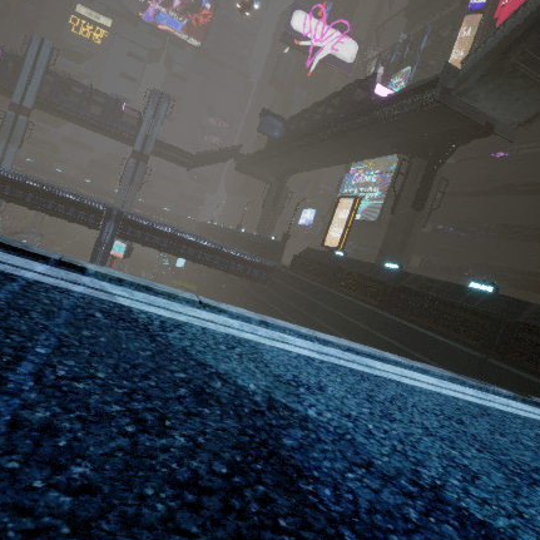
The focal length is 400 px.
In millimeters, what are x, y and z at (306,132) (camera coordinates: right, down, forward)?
(3125, -12371, 35526)

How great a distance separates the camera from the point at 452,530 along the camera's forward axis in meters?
1.38

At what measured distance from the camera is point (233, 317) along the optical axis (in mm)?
3737

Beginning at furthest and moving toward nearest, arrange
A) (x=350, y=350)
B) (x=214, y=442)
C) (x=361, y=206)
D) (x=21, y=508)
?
1. (x=361, y=206)
2. (x=350, y=350)
3. (x=214, y=442)
4. (x=21, y=508)

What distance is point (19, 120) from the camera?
43659mm

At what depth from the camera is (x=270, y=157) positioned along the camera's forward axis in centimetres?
4632

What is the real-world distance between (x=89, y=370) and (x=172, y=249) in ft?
93.5

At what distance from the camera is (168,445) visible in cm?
123

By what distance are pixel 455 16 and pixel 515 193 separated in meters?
23.5

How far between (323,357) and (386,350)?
15166mm

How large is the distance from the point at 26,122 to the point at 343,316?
4403 cm

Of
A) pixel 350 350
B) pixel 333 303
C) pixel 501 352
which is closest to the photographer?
pixel 350 350

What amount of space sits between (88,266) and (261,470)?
2.67 m

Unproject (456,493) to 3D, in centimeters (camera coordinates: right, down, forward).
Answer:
(74, 88, 169)

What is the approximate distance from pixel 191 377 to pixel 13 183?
28.8m

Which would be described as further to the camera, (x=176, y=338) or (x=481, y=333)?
(x=481, y=333)

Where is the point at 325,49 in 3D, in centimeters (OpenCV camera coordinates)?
(904, -3711, 6635)

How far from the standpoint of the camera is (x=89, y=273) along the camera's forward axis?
130 inches

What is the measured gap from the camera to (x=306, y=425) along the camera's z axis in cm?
179

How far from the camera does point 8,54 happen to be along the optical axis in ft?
142

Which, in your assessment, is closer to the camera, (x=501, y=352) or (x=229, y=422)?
(x=229, y=422)

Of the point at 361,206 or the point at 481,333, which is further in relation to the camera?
the point at 361,206

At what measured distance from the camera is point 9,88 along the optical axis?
43.9 m
